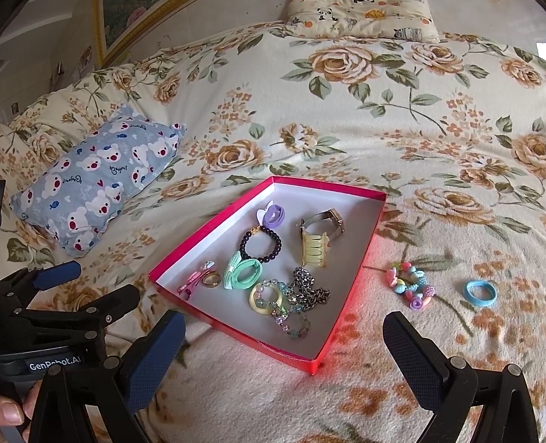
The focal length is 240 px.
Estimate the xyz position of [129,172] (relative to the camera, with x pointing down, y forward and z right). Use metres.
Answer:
(-0.151, 0.592, -0.417)

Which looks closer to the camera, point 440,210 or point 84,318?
point 84,318

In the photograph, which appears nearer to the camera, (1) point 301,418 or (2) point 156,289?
(1) point 301,418

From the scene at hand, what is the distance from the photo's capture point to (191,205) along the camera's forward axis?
47.9cm

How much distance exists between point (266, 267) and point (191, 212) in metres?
0.242

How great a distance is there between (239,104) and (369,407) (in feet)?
2.279

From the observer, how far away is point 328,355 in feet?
0.545

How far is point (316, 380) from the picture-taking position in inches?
5.85

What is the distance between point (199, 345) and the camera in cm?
19.9

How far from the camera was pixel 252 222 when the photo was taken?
35.9 cm

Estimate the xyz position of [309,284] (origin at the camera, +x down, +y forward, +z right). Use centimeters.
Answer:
(6.3, 23.0, 3.7)

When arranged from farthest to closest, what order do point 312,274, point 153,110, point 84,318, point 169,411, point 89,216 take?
point 153,110
point 89,216
point 312,274
point 169,411
point 84,318

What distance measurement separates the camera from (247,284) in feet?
0.807

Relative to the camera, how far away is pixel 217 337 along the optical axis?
0.668ft

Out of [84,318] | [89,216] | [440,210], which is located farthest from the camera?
[89,216]

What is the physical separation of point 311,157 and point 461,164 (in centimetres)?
36.6

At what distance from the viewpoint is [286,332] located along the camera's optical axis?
0.637 feet

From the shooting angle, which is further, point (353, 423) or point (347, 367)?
point (347, 367)

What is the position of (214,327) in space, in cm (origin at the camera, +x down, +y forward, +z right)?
(10.3, 21.1, -5.9)

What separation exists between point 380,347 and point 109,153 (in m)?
0.740

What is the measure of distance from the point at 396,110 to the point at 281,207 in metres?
0.397

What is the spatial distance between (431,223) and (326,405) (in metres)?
0.275

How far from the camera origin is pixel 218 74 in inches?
24.31
